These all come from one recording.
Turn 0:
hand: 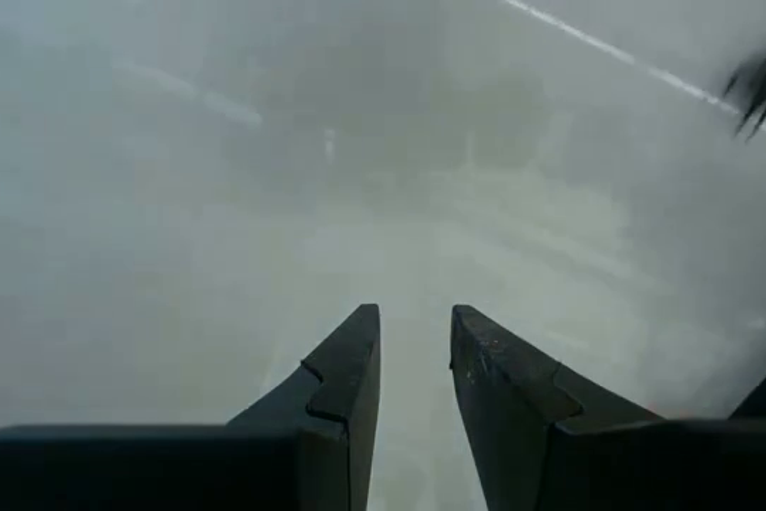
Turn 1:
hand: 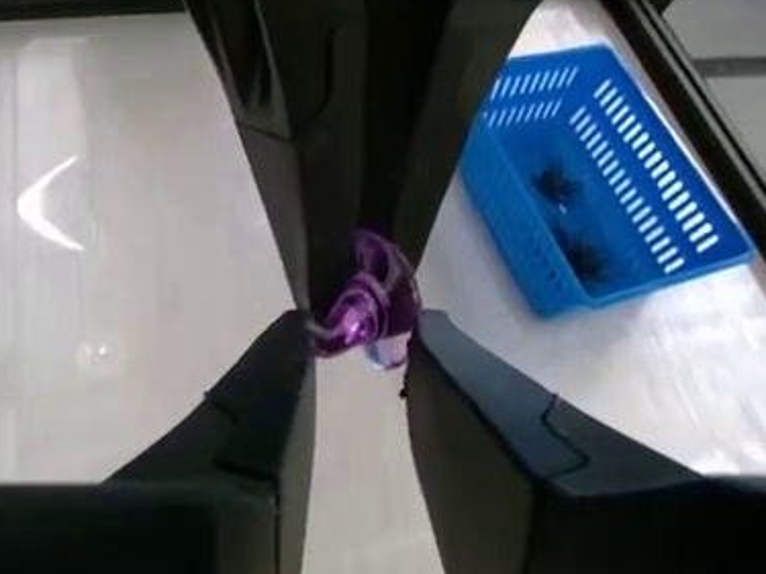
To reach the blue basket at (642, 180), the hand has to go right.
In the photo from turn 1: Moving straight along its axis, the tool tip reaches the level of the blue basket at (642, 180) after 28.4 centimeters.
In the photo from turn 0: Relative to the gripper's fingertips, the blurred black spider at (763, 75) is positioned 12.1 centimeters right, 5.8 centimeters up and 7.4 centimeters forward.
